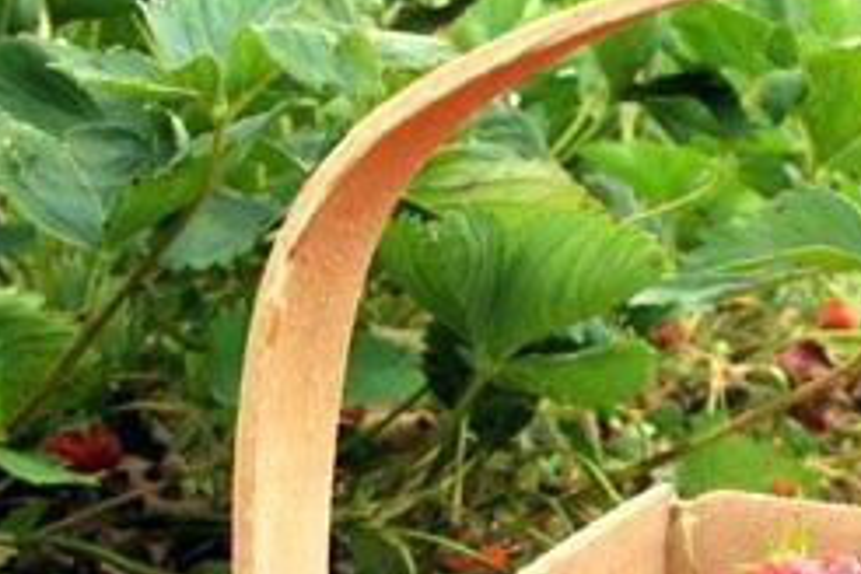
> Of the two, the green leaf seen at (519, 271) and the basket handle seen at (484, 71), which is closest to the camera?
the basket handle
> Straight-line distance, the green leaf seen at (519, 271) to the basket handle seen at (484, 71), in meters?
0.164 metres
